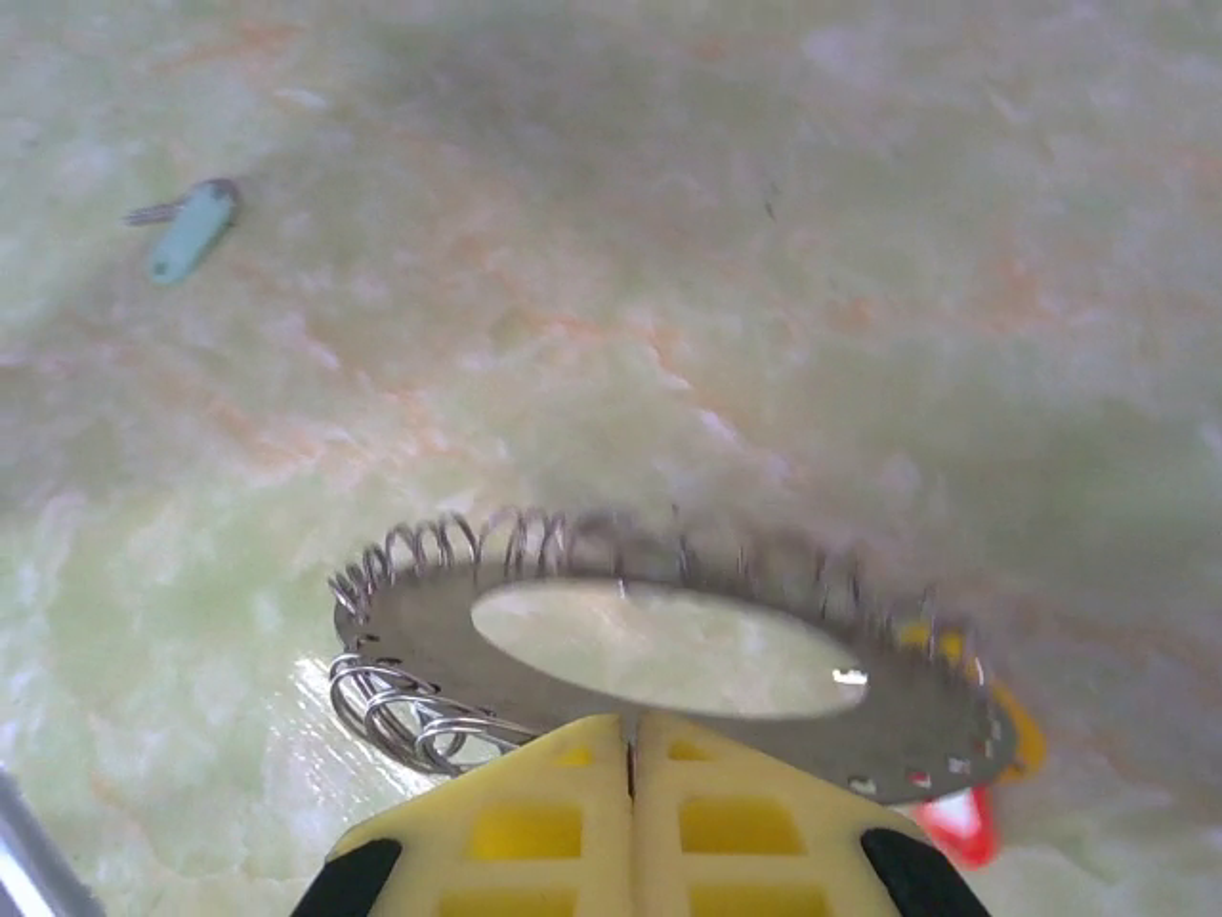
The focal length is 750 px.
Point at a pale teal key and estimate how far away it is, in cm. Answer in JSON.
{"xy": [193, 230], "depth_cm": 31.0}
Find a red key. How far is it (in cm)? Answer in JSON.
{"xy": [955, 824], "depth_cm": 19.8}
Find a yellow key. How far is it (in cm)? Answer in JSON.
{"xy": [1016, 730], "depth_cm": 20.6}
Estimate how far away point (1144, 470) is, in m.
0.215
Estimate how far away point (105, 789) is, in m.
0.259
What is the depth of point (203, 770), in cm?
25.3
